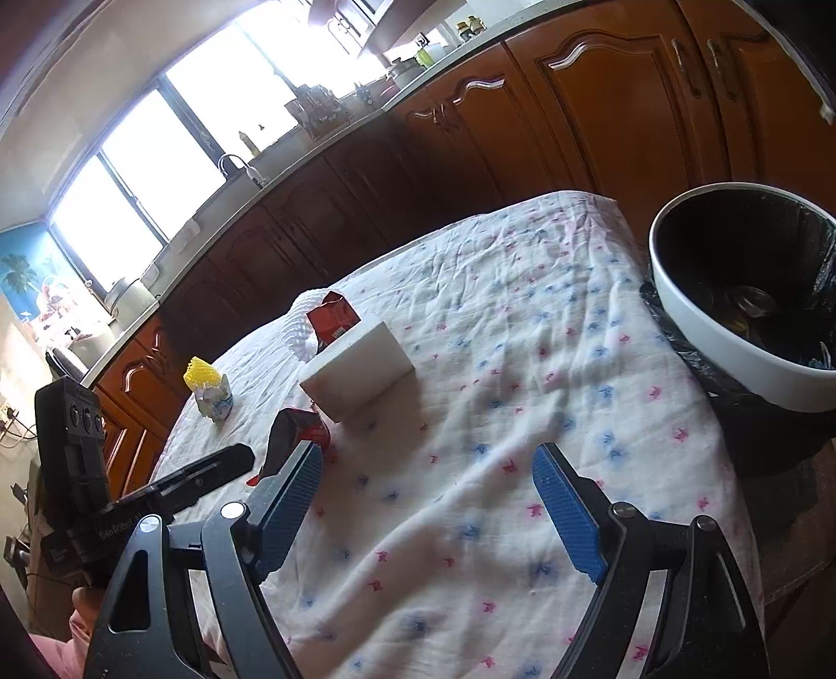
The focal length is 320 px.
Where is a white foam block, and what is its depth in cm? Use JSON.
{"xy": [355, 369], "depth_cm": 22.1}
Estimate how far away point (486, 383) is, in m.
0.190
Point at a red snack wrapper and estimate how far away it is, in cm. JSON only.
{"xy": [335, 317], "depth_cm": 26.5}
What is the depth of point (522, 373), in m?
0.182
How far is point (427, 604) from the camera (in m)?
0.117
